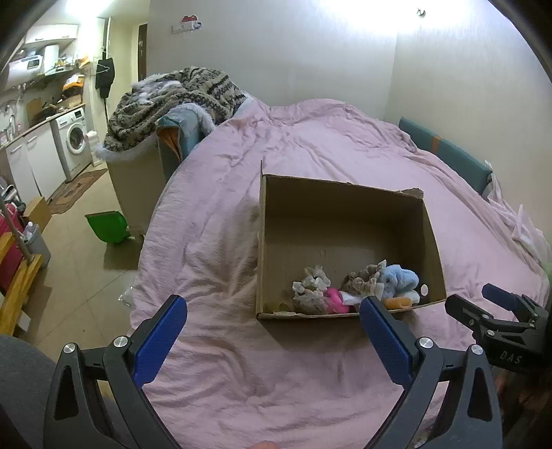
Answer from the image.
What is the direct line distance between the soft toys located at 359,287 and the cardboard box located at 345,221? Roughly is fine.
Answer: ~14 cm
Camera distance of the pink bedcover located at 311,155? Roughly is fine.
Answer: ~84 cm
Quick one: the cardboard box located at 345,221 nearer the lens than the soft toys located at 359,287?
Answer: nope
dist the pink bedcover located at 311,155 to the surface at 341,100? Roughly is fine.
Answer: ~110 cm
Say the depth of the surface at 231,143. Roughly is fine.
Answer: ~67 cm
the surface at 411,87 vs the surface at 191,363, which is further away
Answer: the surface at 411,87
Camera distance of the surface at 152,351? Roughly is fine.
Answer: ~7 cm
